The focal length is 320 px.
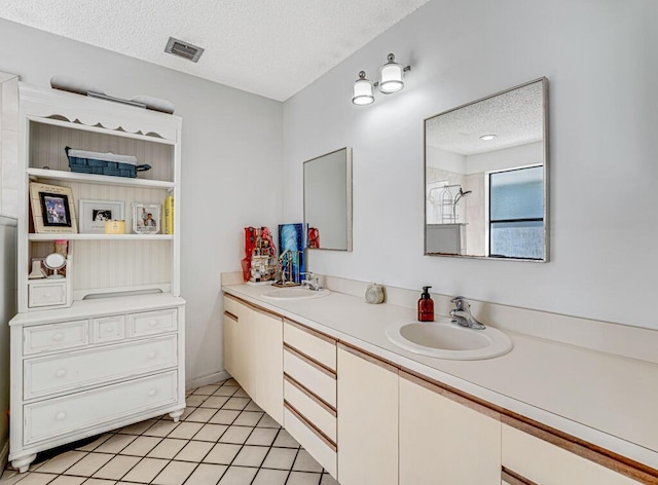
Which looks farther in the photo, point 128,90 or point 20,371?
point 128,90

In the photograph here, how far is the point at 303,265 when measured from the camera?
2.76m

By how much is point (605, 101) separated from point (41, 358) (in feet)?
9.43

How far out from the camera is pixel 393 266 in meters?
1.96

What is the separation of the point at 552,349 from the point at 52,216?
2.69 metres

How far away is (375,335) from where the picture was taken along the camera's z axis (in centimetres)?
137

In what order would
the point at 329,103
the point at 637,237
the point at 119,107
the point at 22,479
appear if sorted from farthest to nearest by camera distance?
the point at 329,103, the point at 119,107, the point at 22,479, the point at 637,237

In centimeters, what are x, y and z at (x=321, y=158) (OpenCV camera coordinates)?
(-6, -67, 255)

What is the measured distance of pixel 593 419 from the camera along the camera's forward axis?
2.39 ft

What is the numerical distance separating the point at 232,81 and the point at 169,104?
69cm

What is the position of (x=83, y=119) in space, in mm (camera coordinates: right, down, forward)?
(-1513, -758, 1967)

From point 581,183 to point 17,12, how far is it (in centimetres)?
308

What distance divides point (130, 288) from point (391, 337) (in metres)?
1.98

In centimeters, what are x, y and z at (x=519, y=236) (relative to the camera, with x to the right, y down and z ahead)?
(82, -2, 137)

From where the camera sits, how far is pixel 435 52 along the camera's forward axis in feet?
5.59

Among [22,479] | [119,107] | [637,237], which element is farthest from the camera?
[119,107]

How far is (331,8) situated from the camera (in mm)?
1825

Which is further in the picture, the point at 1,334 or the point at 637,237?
the point at 1,334

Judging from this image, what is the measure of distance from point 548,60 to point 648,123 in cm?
45

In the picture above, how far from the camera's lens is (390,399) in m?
1.21

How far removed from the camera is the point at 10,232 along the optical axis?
192cm

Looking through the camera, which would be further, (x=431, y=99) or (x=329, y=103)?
(x=329, y=103)

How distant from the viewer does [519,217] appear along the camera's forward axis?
4.52 feet
